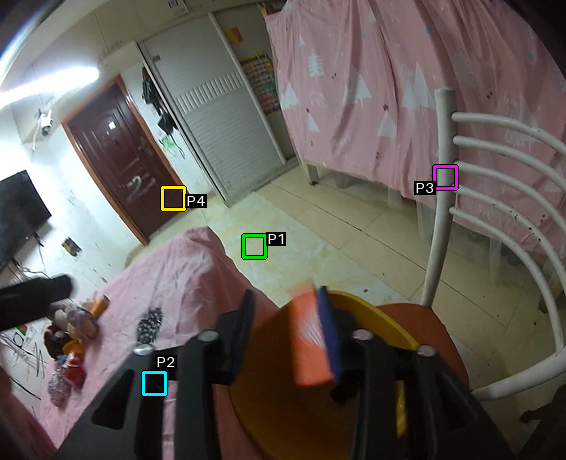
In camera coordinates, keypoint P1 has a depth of 1.53 meters.
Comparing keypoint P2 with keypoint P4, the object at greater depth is keypoint P4.
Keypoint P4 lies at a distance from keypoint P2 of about 2.75 meters.
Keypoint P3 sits 0.24 meters from the camera.
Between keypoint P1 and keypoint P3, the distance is 1.37 meters.
